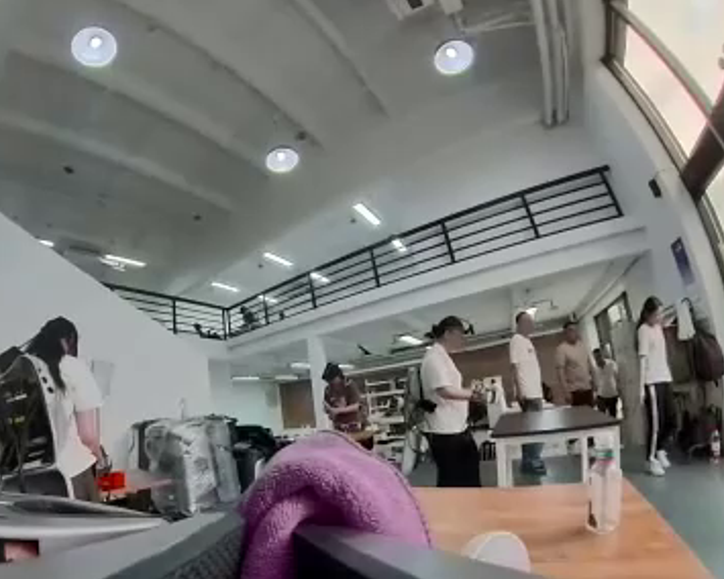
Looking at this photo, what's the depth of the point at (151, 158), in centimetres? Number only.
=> 417.4
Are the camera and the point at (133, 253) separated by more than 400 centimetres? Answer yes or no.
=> yes
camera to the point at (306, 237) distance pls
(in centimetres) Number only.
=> 574.1
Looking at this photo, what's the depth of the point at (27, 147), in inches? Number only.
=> 111.3
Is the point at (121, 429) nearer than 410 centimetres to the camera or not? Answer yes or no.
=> yes
